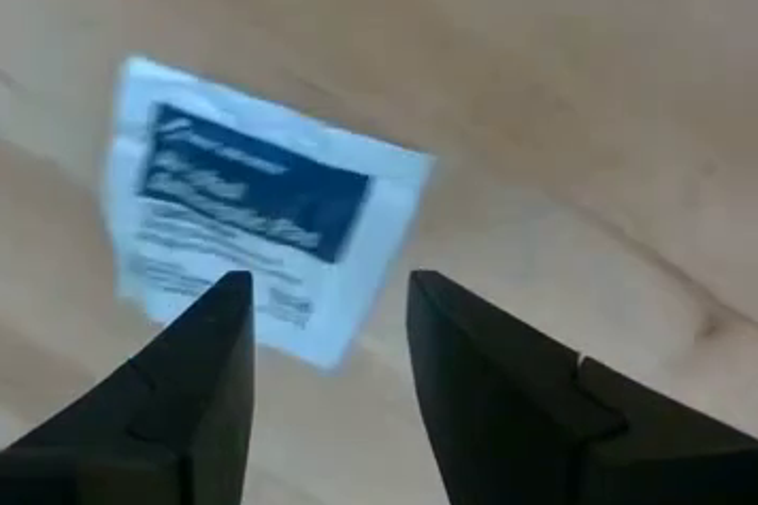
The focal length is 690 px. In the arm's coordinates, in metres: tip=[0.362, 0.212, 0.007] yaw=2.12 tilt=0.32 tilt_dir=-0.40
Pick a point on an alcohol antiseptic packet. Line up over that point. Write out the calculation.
Alcohol antiseptic packet: at (252, 190)
Spot straight below the gripper: (367, 249)
Offset right in the image ≈ -0.021 m
Offset up in the image ≈ 0.009 m
Image right, in the arm's axes = (cos(yaw), sin(yaw)) = (cos(2.12), sin(2.12)) = (-0.522, 0.853)
Image up, in the arm's axes = (-sin(yaw), cos(yaw)) = (-0.853, -0.522)
Move = offset right · image right + offset up · image up = -0.021 · (-0.522, 0.853) + 0.009 · (-0.853, -0.522) = (0.003, -0.023) m
Goal = tip + move = (0.362, 0.212) + (0.003, -0.023) = (0.365, 0.189) m
Length of the move = √(0.003² + (-0.023)²) = 0.023 m
Already lined up (within 0.02 m)? 0.023 ≥ 0.02, so no
